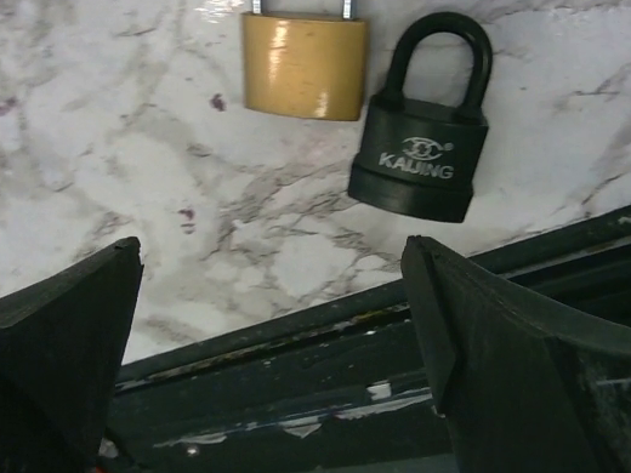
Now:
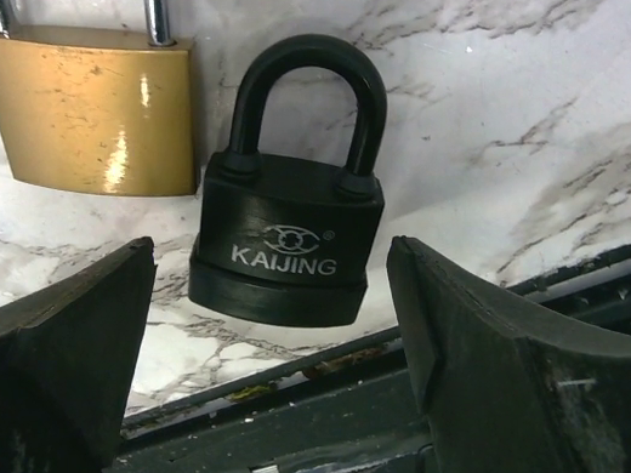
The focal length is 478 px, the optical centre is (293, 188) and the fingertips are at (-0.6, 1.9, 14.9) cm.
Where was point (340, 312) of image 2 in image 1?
[453, 210]
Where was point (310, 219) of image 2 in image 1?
[436, 133]
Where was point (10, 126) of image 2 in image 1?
[252, 71]
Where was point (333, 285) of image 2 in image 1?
[449, 188]
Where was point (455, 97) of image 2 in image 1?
[545, 57]
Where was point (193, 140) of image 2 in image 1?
[361, 83]
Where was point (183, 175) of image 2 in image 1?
[352, 107]
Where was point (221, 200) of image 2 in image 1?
[375, 120]
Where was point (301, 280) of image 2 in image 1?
[427, 181]
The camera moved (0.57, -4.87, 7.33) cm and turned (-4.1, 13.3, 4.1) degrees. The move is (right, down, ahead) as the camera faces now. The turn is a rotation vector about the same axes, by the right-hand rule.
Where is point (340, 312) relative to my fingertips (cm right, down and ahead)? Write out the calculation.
Same point in image 1: (453, 210)
Lens distortion: small
With the camera's turn undone = (453, 210) rotated by (4.1, -13.3, -4.1) degrees = (336, 168)
Disparity in y = 168 - 312 = -144 px
Pixels from centre = 168 - 188 = -20 px
Depth = (focal length × move down - pixels from centre × move ahead) / disparity = (478 × (-4.87) - (-20) × 7.33) / (-144) = (-2327.86 - (-146.6)) / (-144) = -2181.26 / (-144) = 15.1 cm
Right of the camera = (x - centre x) × depth / focal length = (340 - 293) × 15.1 / 478 = 1.5 cm
Down from the camera = (y - centre y) × depth / focal length = (312 - 188) × 15.1 / 478 = 3.9 cm
From the fingertips = (right, down, depth) - fingertips = (1.5, 3.9, 15.1) - (-0.6, 1.9, 14.9) = (2.1, 2.0, 0.2) cm
Is that point where the fingertips would close? maybe
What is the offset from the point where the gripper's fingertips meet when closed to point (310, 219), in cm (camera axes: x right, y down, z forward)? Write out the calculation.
Same point in image 1: (436, 133)
Lens distortion: small
With the camera's turn undone = (436, 133) rotated by (4.1, -13.3, -4.1) degrees = (317, 95)
Disparity in y = 95 - 219 = -124 px
Pixels from centre = 95 - 188 = -93 px
Depth = (focal length × move down - pixels from centre × move ahead) / disparity = (478 × (-4.87) - (-93) × 7.33) / (-124) = (-2327.86 - (-681.69)) / (-124) = -1646.17 / (-124) = 13.3 cm
Right of the camera = (x - centre x) × depth / focal length = (310 - 293) × 13.3 / 478 = 0.5 cm
Down from the camera = (y - centre y) × depth / focal length = (219 - 188) × 13.3 / 478 = 0.9 cm
From the fingertips = (right, down, depth) - fingertips = (0.5, 0.9, 13.3) - (-0.6, 1.9, 14.9) = (1.1, -1.0, -1.6) cm
Is that point where the fingertips would close? no
